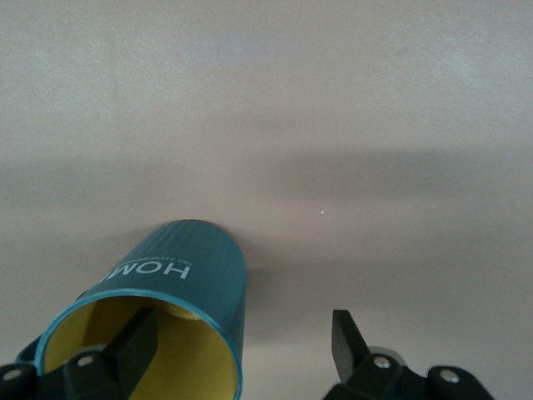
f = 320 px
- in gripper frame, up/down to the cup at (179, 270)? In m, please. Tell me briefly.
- Around 0.032 m up, I think.
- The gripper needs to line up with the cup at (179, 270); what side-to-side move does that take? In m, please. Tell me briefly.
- Estimate: 0.029 m left.
